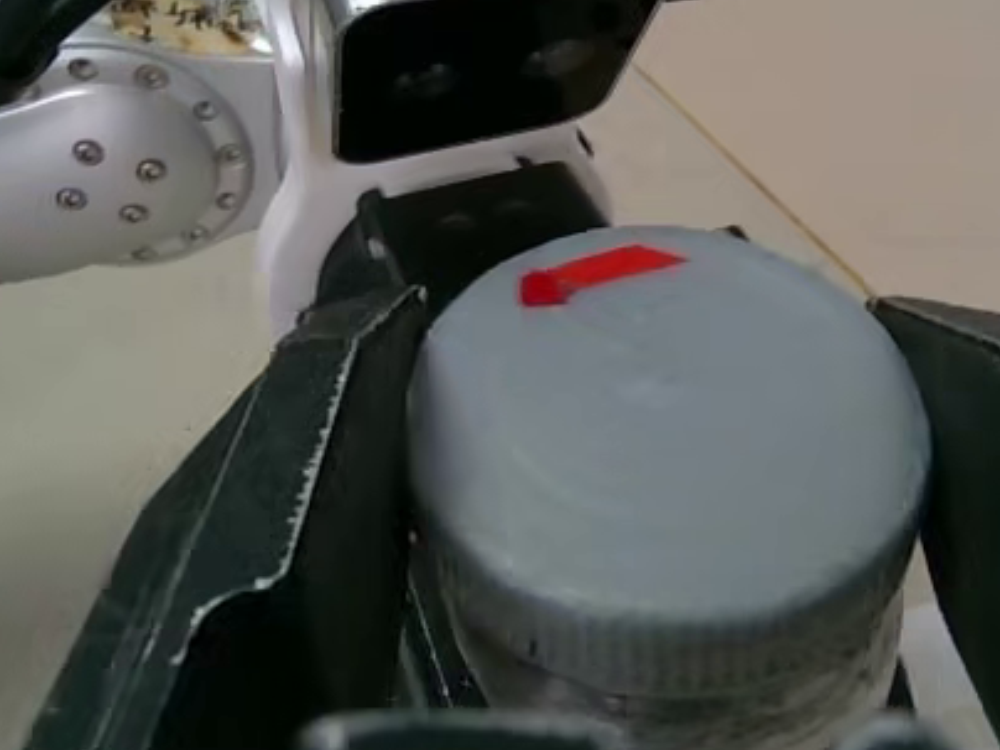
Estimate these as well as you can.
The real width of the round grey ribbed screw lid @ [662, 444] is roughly 4.3 cm.
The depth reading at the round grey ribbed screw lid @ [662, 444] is 8.2 cm.
